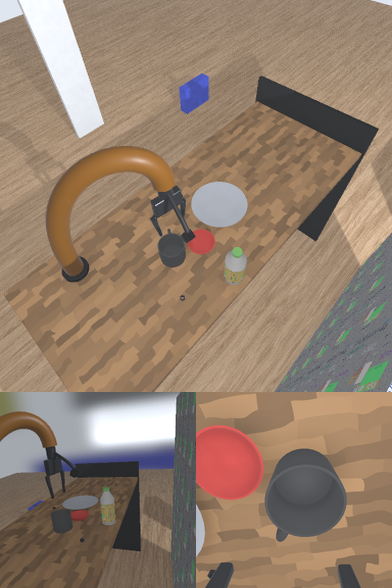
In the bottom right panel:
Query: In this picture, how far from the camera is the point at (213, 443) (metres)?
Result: Around 0.251 metres
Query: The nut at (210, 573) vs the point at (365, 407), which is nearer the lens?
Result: The point at (365, 407)
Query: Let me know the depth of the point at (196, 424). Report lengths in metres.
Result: Around 0.247 metres
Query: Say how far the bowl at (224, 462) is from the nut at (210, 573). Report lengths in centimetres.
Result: Around 22.7 centimetres
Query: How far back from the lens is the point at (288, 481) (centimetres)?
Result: Around 27.3 centimetres
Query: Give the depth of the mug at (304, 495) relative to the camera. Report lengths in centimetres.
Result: Around 28.3 centimetres
